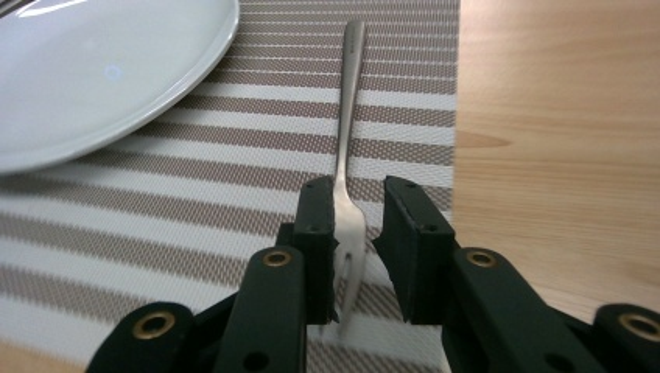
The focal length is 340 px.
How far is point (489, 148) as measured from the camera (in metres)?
0.148

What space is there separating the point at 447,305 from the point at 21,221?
193 mm

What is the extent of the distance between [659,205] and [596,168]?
0.075ft

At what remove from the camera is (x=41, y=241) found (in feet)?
0.499

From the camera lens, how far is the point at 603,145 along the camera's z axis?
141 millimetres

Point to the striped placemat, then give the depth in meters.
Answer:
(156, 202), 0.155 meters

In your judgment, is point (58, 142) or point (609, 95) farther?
point (58, 142)

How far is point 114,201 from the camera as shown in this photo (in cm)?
16.0

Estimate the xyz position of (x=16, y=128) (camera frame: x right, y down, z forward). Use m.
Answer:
(-0.181, -0.033, 0.194)

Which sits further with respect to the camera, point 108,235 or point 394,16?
point 394,16

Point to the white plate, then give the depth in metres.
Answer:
(94,70), 0.219 metres

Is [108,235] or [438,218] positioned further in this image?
[108,235]

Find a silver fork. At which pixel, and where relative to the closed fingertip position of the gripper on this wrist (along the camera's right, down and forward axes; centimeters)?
[347,100], offset (0.0, -5.0, 5.8)

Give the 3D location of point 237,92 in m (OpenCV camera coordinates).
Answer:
(-0.052, -0.053, 0.192)

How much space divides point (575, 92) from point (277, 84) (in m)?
0.149

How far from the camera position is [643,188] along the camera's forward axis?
128 millimetres

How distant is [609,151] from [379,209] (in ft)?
0.327

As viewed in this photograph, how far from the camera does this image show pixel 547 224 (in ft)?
0.412

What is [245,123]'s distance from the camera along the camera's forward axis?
0.176 meters

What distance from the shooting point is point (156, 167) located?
168 millimetres
